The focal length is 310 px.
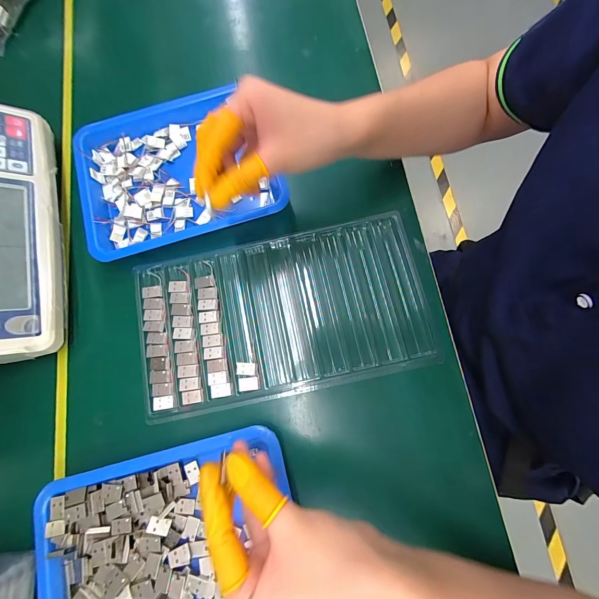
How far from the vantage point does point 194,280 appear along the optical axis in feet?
1.069

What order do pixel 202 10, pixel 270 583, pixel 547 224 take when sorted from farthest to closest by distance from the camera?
pixel 202 10
pixel 547 224
pixel 270 583

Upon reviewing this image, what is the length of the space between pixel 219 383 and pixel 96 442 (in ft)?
0.424

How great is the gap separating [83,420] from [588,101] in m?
0.493

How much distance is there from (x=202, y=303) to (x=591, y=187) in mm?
331

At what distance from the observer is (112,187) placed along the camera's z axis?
35.4 cm

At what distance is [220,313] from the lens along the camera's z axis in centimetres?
31.8

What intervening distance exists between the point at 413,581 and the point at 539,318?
203 mm

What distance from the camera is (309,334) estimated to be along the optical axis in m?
0.317

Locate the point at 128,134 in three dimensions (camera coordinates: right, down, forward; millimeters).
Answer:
(-202, -196, 365)

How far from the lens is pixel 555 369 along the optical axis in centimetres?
23.8

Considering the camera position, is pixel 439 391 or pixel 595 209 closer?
pixel 595 209

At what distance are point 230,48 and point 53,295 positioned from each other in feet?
1.321

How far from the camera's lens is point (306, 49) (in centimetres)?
40.0

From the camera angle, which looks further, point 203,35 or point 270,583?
point 203,35

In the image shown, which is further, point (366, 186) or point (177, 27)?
point (177, 27)

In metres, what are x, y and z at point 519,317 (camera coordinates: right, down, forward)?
(0.189, 0.015, 0.264)

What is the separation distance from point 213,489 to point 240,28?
535 millimetres

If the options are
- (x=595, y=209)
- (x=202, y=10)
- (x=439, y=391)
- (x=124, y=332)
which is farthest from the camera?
(x=202, y=10)

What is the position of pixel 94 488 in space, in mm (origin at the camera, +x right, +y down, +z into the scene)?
(-180, 166, 271)

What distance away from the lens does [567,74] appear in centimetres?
22.0

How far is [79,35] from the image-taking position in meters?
0.465

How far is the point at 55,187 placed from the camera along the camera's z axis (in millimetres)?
341
